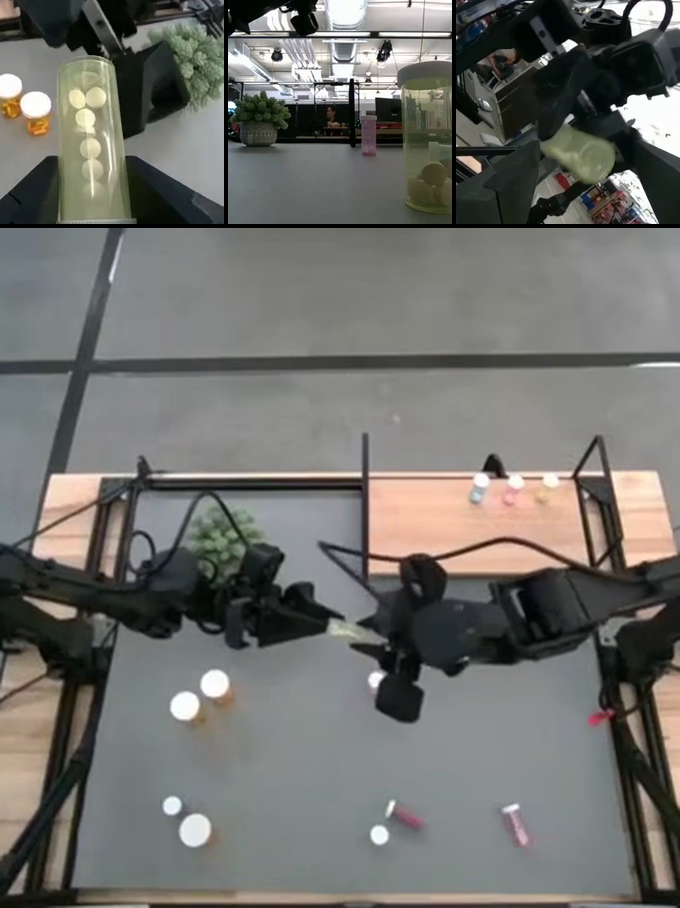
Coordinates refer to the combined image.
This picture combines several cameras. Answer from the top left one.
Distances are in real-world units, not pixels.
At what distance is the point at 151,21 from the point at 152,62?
1.716 ft

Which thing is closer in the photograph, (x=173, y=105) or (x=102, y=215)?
(x=102, y=215)

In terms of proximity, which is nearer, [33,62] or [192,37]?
[192,37]

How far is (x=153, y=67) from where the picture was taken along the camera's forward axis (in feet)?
0.568

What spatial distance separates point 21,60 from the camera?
55.8 centimetres

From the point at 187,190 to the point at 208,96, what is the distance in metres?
0.413

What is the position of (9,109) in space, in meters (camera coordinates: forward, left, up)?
(0.463, 0.168, 0.004)

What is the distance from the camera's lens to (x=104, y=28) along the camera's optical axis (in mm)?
181

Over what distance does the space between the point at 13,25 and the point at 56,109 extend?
216mm

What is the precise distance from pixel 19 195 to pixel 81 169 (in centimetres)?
2.3

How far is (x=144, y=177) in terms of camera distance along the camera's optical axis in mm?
86

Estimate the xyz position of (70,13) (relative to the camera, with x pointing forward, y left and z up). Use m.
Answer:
(0.096, 0.014, 0.033)

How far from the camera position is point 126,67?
171mm

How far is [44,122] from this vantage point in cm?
45.7

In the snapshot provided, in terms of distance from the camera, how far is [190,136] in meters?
0.515

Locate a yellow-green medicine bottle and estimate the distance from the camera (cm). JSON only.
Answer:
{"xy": [90, 133], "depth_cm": 9.4}

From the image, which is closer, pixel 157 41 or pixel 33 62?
pixel 157 41

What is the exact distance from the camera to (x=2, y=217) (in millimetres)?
60
